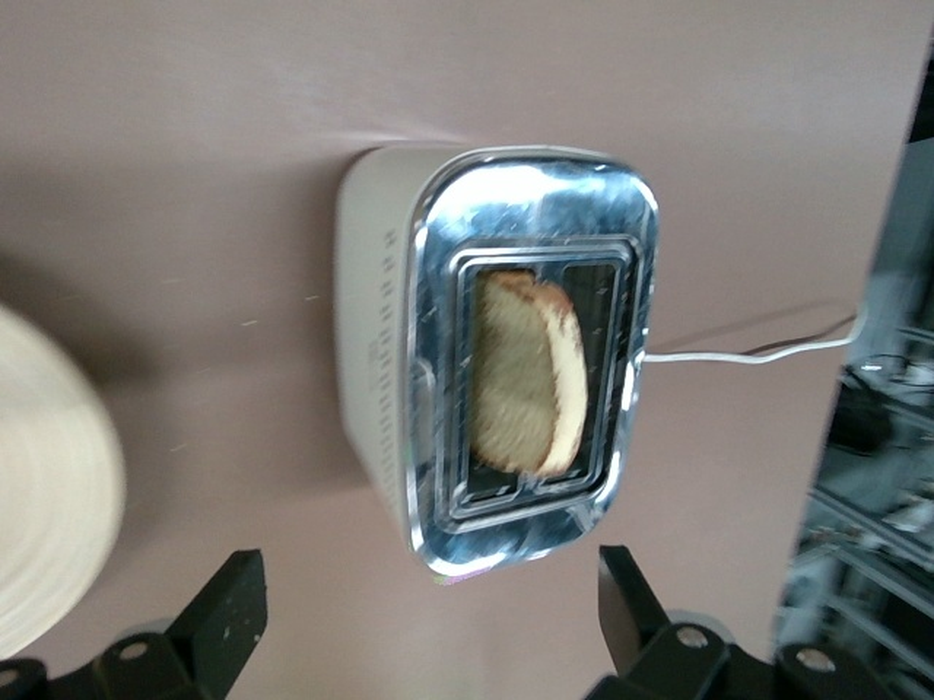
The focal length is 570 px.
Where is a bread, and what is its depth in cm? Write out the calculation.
Pixel: (530, 372)
Opposite edges: (525, 471), (534, 281)
Apparent size = sqrt((534 - 525)^2 + (471 - 281)^2) = 190 px
Physical size: about 9.8 cm
Distance from the camera = focal length * physical size / apparent size = 570 * 9.8 / 190 = 29.4 cm
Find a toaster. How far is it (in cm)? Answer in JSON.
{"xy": [432, 218], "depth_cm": 26.1}
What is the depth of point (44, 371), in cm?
33.9
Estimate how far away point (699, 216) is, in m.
0.57
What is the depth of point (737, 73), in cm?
53.0
